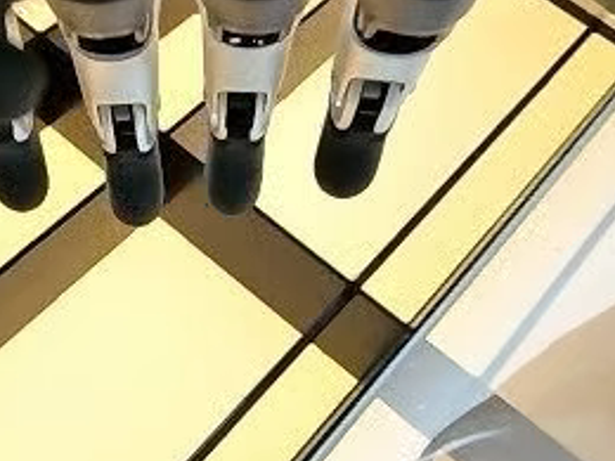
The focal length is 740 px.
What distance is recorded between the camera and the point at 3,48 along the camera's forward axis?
63 mm

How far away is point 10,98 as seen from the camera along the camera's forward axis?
0.211ft

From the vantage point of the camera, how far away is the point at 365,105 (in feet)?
0.57

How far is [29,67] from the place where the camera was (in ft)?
0.22

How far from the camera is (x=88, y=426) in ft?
2.15
